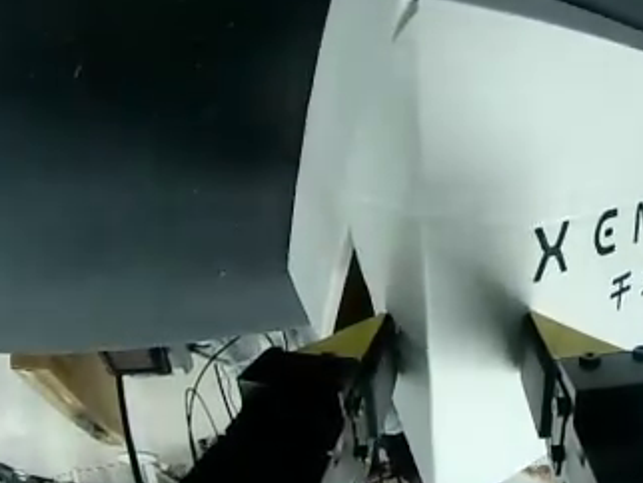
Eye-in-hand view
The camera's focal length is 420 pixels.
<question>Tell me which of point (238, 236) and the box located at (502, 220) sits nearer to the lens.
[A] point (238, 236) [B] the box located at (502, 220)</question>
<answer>B</answer>
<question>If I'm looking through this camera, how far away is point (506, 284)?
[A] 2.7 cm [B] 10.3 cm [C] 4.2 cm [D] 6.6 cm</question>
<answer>B</answer>
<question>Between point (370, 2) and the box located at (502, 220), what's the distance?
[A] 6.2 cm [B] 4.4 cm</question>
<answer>A</answer>
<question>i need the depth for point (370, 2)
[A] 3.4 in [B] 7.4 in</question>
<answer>A</answer>
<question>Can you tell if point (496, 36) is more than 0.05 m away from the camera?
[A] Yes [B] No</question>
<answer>A</answer>
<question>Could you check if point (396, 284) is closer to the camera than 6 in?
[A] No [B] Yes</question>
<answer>B</answer>
